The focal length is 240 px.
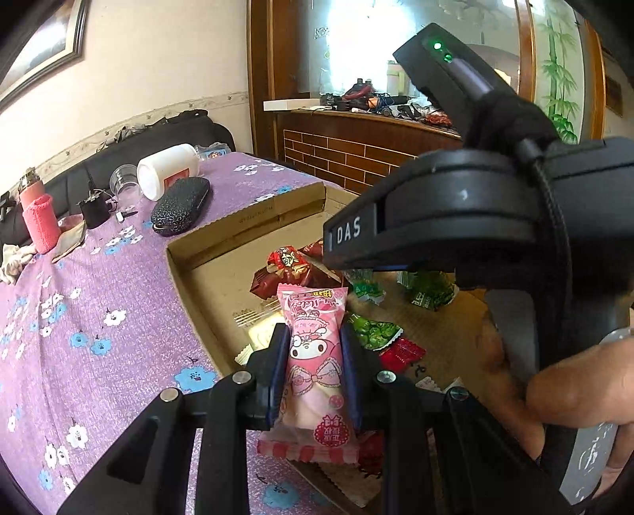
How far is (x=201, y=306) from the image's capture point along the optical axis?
189 mm

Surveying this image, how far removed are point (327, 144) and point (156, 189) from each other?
2.618ft

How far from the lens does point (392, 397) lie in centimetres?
6.7

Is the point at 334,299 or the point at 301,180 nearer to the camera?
the point at 334,299

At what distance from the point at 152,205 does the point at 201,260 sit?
0.242 m

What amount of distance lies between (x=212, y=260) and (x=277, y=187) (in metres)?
0.169

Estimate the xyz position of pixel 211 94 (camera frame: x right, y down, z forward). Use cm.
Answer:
(-71.3, -118.7, 125.9)

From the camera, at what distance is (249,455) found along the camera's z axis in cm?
10.2

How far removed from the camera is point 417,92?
72.1cm

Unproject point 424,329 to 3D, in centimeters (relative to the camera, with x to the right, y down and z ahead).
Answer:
(8.4, 4.8, 16.9)

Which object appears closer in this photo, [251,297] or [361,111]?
[251,297]

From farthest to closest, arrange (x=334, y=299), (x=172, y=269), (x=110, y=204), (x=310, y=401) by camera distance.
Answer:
1. (x=110, y=204)
2. (x=172, y=269)
3. (x=334, y=299)
4. (x=310, y=401)

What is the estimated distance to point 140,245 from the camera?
0.261 m

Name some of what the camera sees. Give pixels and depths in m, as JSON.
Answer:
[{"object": "pink cartoon snack packet", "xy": [315, 369], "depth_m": 0.098}, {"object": "shallow cardboard box", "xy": [254, 222], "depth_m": 0.253}]

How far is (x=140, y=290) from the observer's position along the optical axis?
0.200m

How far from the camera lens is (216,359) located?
0.123 metres

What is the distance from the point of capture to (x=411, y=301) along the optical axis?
18.8 cm

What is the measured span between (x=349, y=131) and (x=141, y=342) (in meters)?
0.948
